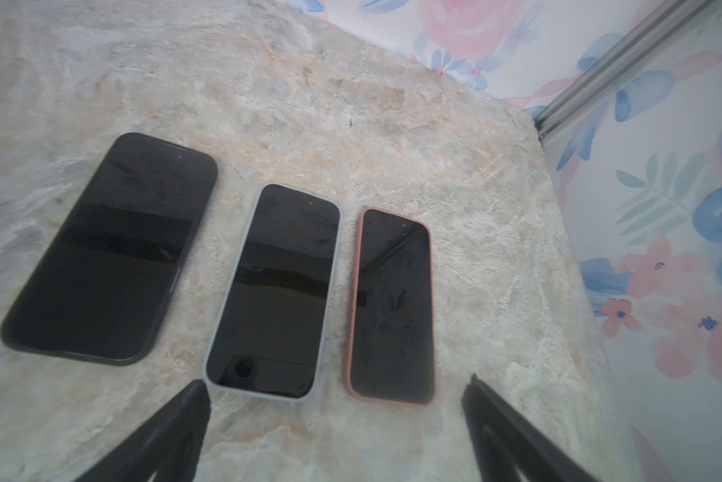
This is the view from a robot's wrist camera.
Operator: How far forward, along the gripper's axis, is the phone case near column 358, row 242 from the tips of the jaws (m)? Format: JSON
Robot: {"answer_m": 0.150}
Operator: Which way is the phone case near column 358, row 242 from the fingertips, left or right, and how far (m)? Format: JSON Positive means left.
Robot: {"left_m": -0.021}
